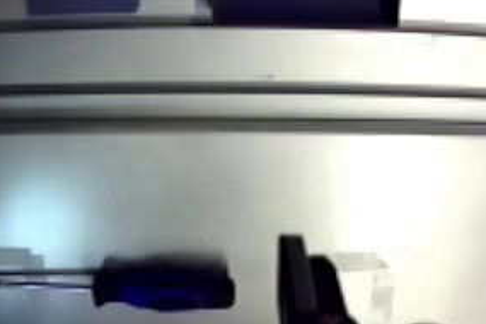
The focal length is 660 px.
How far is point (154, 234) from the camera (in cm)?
51.7
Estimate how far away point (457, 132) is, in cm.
48.3
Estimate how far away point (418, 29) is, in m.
0.455
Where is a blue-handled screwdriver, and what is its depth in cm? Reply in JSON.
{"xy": [159, 282], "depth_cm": 51.5}
